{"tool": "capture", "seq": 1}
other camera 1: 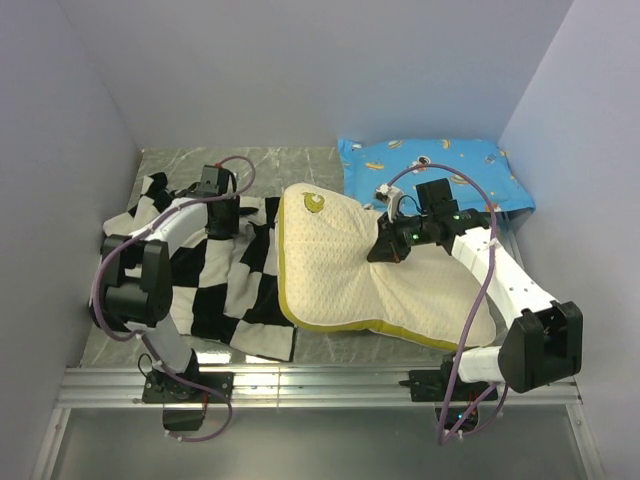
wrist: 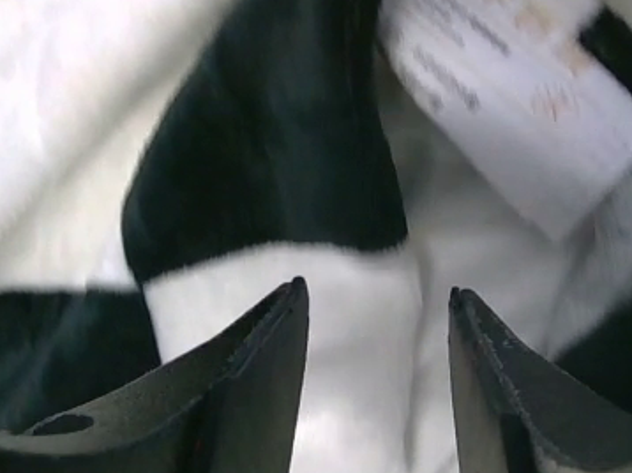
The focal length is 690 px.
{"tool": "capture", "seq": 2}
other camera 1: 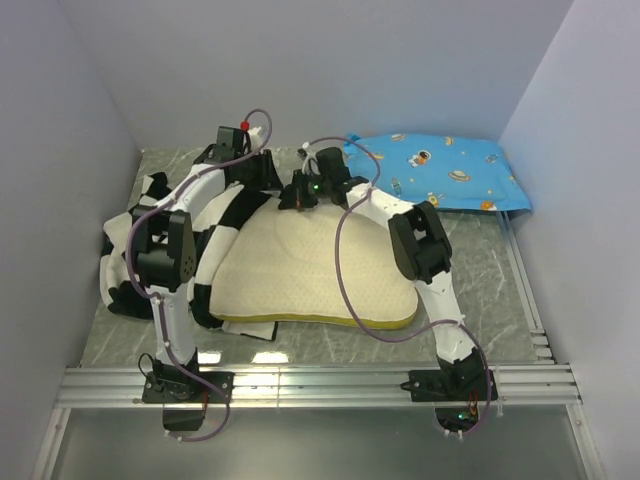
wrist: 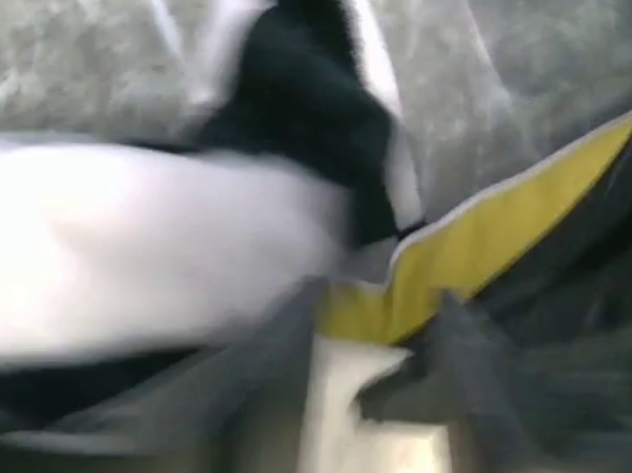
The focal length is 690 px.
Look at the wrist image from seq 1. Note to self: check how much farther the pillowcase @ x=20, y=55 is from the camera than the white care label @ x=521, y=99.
Roughly 0.040 m

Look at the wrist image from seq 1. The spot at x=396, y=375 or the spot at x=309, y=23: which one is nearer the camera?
The spot at x=309, y=23

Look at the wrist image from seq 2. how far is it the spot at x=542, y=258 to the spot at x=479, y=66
Roughly 0.136 m

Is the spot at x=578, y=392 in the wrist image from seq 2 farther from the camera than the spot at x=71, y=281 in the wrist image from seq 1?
Nope

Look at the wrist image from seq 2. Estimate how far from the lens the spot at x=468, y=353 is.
Roughly 0.102 m

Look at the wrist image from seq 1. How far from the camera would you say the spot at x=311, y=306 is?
Roughly 0.190 m

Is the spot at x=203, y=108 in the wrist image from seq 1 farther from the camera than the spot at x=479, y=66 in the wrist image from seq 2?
Nope

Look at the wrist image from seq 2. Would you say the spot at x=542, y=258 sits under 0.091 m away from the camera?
Nope

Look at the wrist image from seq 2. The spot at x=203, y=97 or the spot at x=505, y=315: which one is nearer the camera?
The spot at x=505, y=315

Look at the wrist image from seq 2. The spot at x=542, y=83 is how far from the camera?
Roughly 0.284 m

